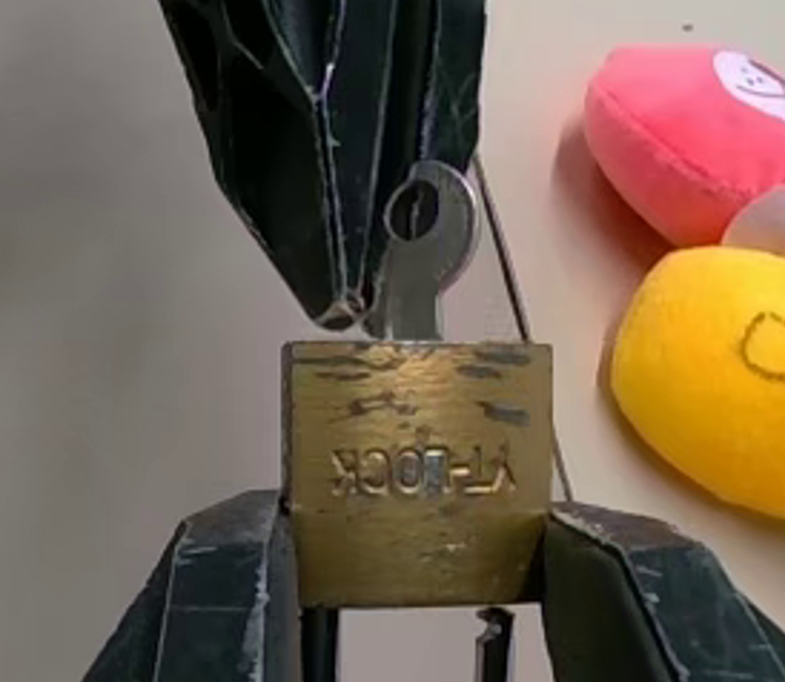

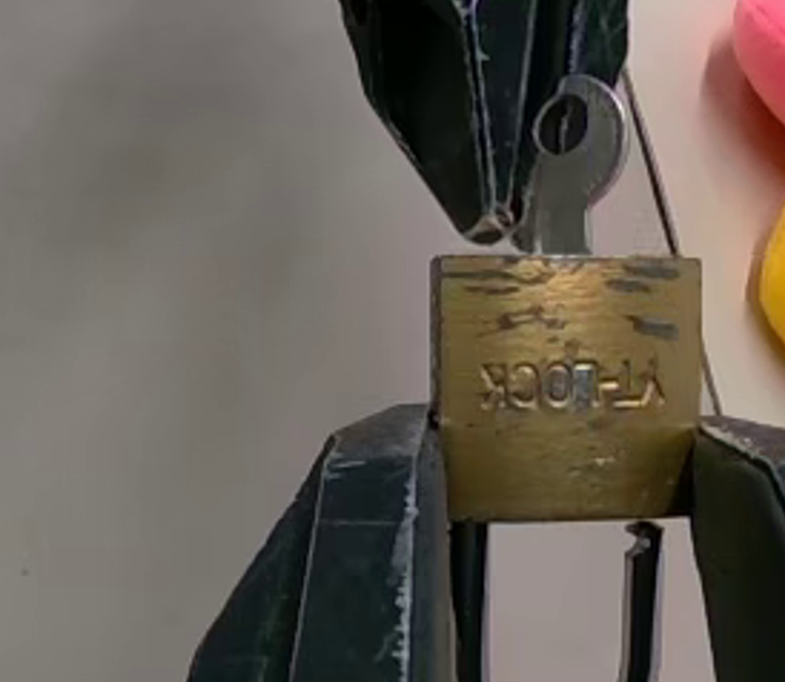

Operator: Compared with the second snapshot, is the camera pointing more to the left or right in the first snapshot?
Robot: right
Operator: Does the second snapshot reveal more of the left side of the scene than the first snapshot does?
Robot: yes
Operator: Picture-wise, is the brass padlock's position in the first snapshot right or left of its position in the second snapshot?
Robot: left
